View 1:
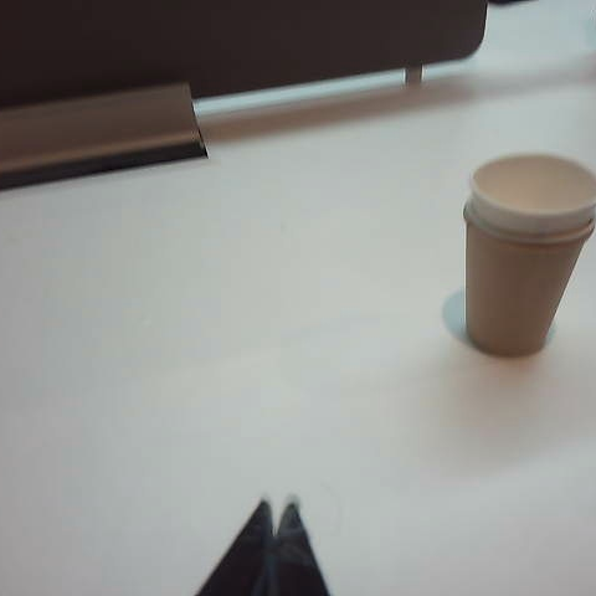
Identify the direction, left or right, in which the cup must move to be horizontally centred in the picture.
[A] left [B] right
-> A
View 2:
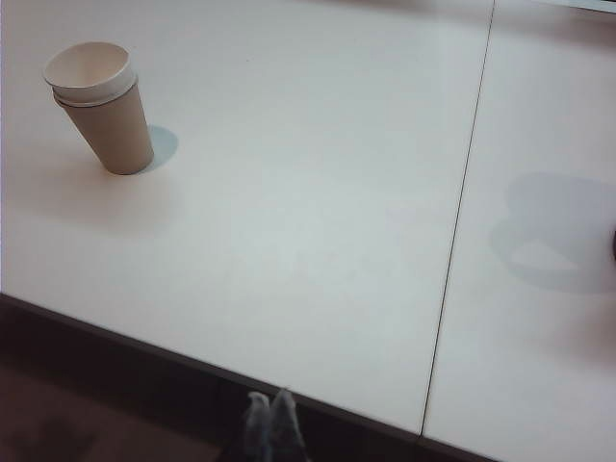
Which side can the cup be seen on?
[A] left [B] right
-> A
